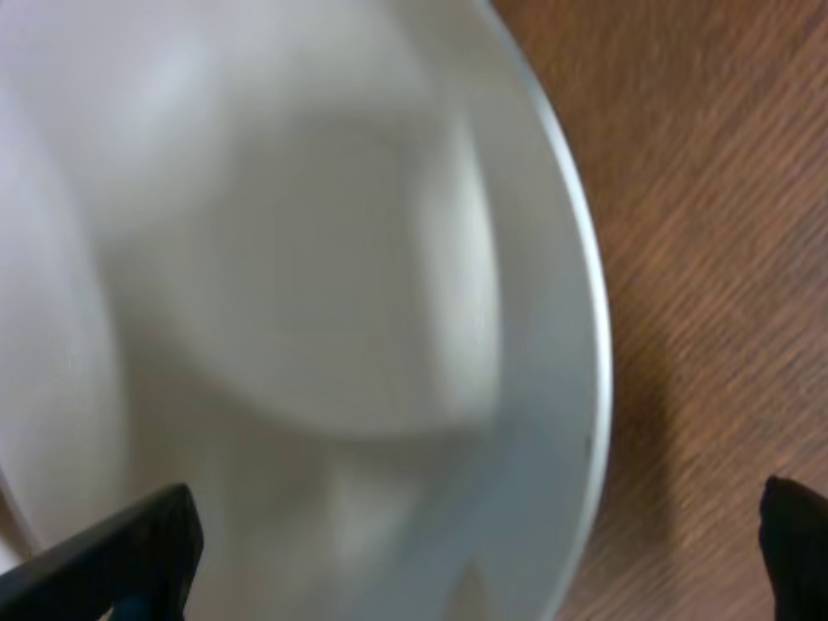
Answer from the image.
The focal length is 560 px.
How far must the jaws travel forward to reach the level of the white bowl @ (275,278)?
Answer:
Approximately 9.0 centimetres.
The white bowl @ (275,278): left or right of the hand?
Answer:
Left, as far as I can tell.
